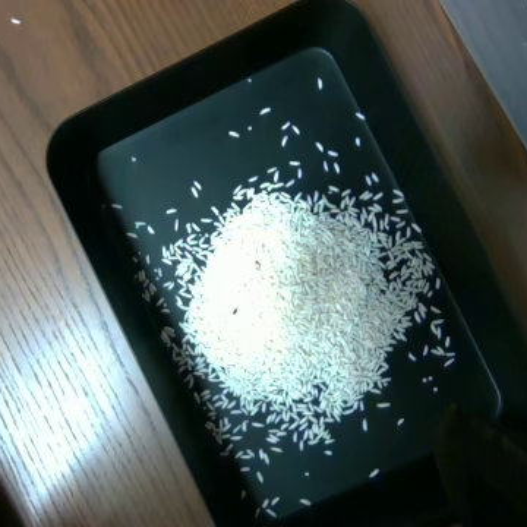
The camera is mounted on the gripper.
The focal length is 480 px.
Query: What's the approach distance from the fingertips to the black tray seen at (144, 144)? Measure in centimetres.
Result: 21.9 centimetres
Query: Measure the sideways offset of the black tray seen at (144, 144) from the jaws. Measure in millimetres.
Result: left: 39 millimetres
